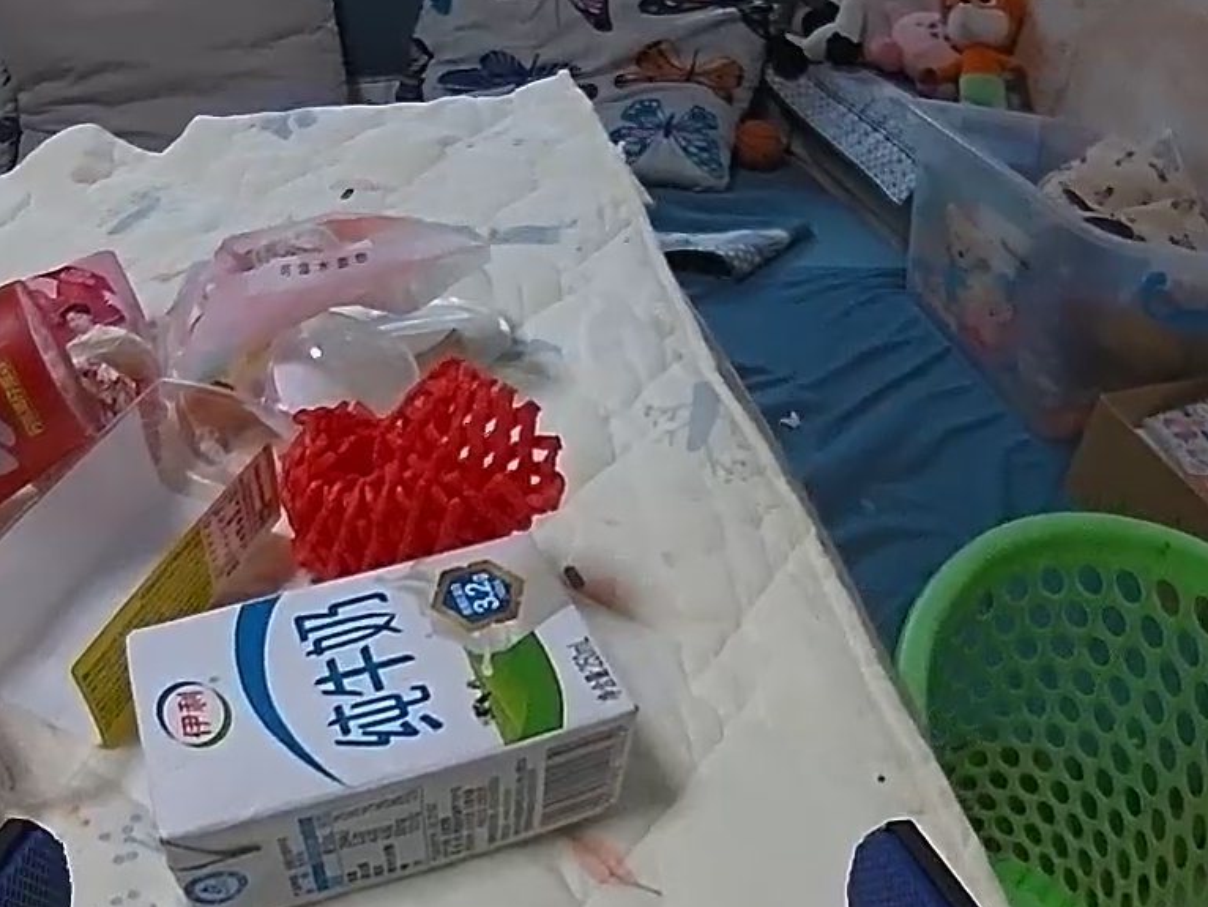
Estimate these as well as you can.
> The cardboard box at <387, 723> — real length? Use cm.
Around 10 centimeters long.
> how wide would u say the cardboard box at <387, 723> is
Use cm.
Roughly 7 centimeters.
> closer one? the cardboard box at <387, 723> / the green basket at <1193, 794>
Pretty sure it's the cardboard box.
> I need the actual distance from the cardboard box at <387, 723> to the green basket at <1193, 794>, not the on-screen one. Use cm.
~44 centimeters
